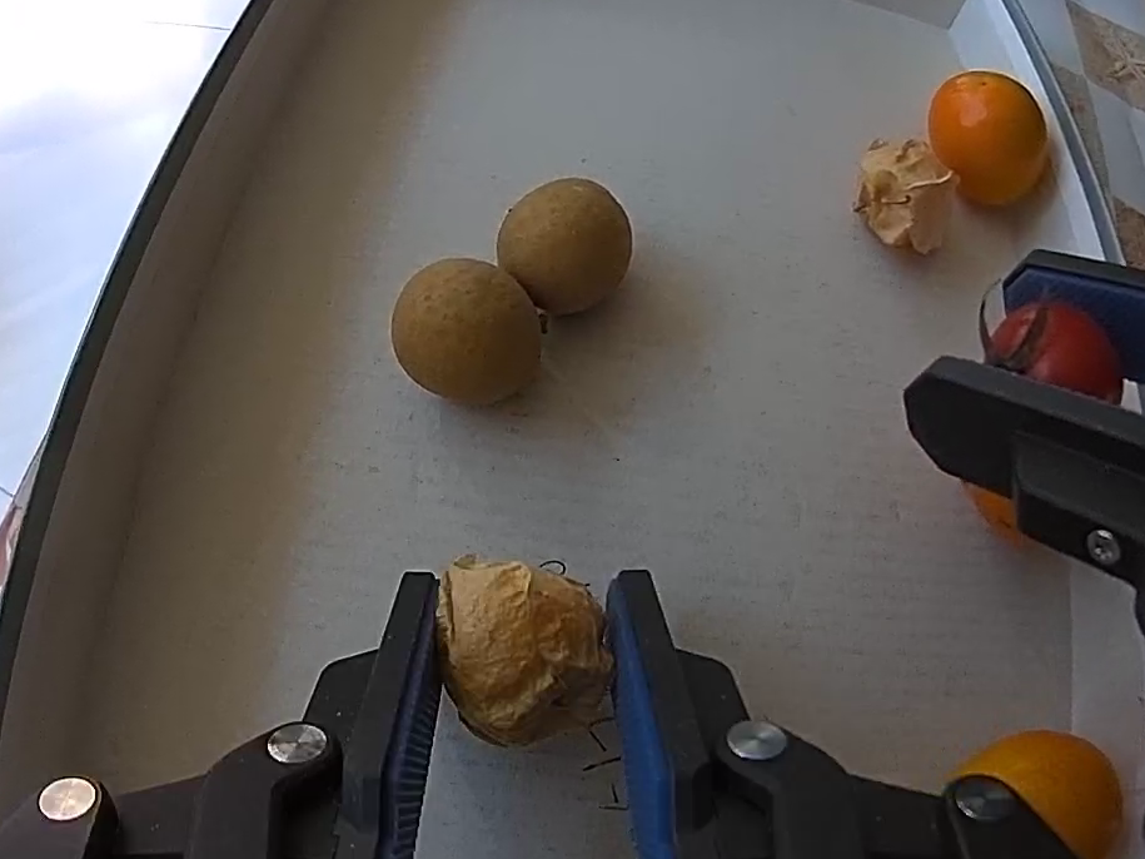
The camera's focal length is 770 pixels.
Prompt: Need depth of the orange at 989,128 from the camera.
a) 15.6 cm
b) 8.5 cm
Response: a) 15.6 cm

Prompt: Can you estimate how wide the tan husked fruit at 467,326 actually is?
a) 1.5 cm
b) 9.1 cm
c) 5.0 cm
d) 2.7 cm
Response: d) 2.7 cm

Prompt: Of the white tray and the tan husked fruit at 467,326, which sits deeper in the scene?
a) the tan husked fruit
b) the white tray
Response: b) the white tray

